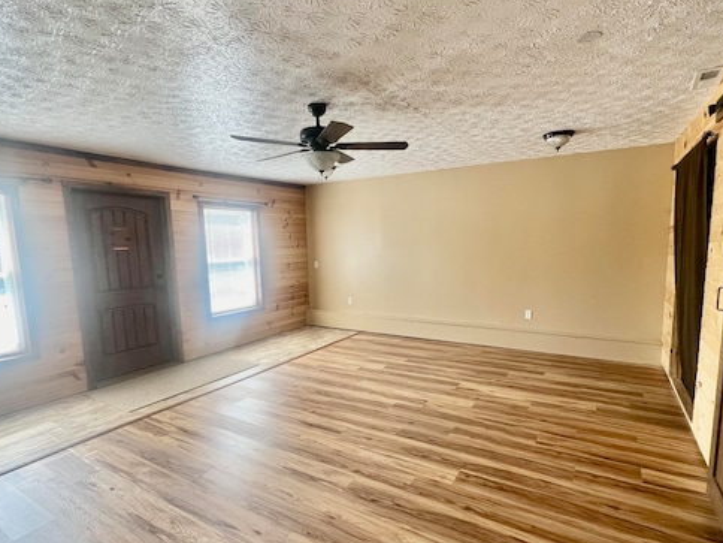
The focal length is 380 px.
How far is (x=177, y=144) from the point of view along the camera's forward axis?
13.0 feet

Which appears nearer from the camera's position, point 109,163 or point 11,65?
point 11,65

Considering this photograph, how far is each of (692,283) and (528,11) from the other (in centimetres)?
249

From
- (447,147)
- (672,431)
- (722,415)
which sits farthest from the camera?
(447,147)

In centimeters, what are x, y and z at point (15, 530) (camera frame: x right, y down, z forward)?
(-186, 141, 209)

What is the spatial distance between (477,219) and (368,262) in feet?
6.34

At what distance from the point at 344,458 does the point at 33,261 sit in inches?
140

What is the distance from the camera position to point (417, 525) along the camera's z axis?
1.94 metres

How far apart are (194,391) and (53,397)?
4.43 feet

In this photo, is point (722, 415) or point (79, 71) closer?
point (722, 415)

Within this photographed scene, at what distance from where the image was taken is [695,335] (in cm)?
274

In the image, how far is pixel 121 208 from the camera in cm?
458

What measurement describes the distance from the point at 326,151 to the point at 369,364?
8.95 ft

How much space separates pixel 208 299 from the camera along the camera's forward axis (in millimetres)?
5394

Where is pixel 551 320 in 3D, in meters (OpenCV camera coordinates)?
(2.51, 0.66, 4.78)

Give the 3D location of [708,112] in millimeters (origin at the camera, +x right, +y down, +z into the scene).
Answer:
(2535, -1145, 2679)

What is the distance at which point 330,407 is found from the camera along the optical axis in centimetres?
347

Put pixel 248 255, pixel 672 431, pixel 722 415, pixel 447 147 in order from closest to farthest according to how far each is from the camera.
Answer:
pixel 722 415 < pixel 672 431 < pixel 447 147 < pixel 248 255

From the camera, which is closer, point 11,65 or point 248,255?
point 11,65

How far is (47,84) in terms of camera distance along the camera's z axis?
2.52 meters

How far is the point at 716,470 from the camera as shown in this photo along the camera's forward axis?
74.0 inches

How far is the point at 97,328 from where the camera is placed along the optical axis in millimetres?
4327

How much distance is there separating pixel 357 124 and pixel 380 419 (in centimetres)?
255
